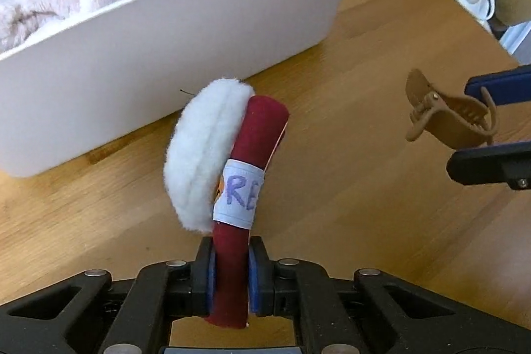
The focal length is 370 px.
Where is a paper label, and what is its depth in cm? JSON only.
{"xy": [242, 180], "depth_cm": 12.6}
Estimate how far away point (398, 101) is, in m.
0.269
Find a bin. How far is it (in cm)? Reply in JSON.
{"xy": [55, 97], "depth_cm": 16.8}
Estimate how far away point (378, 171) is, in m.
0.240
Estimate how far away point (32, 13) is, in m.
0.186
